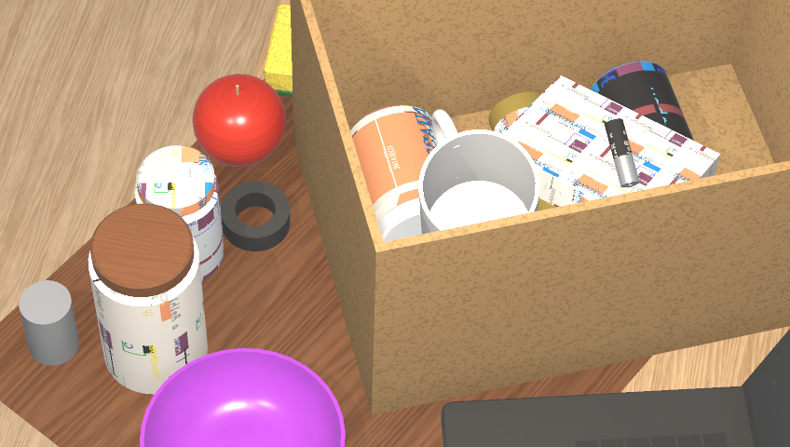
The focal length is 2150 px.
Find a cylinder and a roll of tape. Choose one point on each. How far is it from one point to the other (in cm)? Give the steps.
Cylinder: at (48, 322), depth ~ 157.1 cm
Roll of tape: at (255, 198), depth ~ 169.7 cm
Offset across the image ~ 17.0 cm
Depth offset = 169.7 - 157.1 = 12.6 cm
Distance = sqrt(offset across the image**2 + depth offset**2) = sqrt(17.0**2 + 12.6**2) = 21.2 cm
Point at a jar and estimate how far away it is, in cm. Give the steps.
Pixel: (147, 294)
Edge pixels: (95, 307), (201, 288)
Size in pixels = sqrt((201 - 95)**2 + (307 - 288)**2) = 108 px
Actual size ~ 7.7 cm
Depth = focal length * actual size / size in pixels = 2150 * 7.7 / 108 = 153.3 cm
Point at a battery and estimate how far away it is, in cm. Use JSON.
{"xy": [621, 153], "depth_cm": 158.0}
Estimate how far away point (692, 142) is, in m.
1.633
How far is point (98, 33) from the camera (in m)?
2.773
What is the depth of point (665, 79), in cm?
171.3
